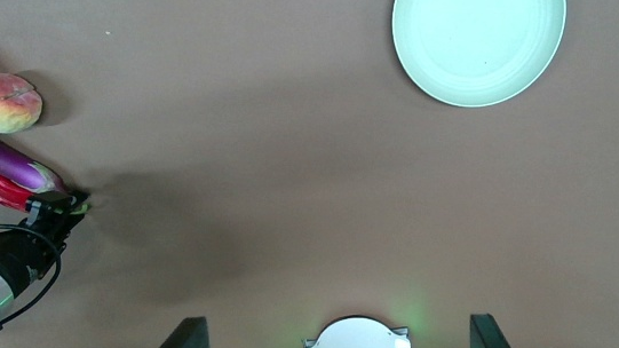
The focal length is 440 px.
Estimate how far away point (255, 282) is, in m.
0.73
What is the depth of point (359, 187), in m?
0.67
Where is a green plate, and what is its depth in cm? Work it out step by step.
Pixel: (479, 14)
Edges: (391, 16), (565, 16)
Apparent size = 565 − 391 = 174 px
Actual size ≈ 22.3 cm
Distance from the camera = focal length × actual size / apparent size = 440 × 22.3 / 174 = 56.4 cm
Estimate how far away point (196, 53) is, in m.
0.59
